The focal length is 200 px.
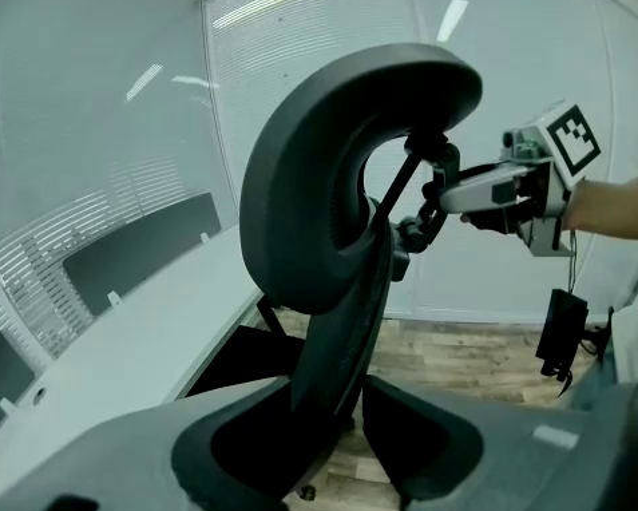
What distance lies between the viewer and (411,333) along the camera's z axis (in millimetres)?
1215

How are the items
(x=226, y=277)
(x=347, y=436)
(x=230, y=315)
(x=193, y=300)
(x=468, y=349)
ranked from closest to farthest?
(x=230, y=315)
(x=193, y=300)
(x=226, y=277)
(x=347, y=436)
(x=468, y=349)

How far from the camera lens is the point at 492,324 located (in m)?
1.099

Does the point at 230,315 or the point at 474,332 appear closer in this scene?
the point at 230,315

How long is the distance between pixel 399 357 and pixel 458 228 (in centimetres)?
84.4

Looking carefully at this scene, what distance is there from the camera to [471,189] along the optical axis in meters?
0.150

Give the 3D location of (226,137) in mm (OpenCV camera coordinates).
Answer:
(-582, -759, 1154)

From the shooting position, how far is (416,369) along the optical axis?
0.978m

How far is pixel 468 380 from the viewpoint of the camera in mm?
827

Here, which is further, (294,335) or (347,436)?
(294,335)

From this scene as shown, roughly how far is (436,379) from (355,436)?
54.9 cm

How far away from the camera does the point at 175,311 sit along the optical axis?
0.528m

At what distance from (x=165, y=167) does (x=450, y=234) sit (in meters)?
1.528

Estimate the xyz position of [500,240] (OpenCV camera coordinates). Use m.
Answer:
(1.037, -0.117, 0.918)

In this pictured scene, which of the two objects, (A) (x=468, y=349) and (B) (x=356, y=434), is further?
(A) (x=468, y=349)

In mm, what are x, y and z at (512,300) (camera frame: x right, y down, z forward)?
(1319, 269, 1014)

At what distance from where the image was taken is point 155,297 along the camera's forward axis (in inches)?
24.20

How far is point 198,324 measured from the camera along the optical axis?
464 mm

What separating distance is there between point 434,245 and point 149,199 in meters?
1.481

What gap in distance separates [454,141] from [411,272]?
2.599 ft

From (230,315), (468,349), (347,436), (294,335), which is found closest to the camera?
(230,315)

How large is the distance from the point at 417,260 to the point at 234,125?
139.4cm

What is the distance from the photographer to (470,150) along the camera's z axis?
0.834 metres
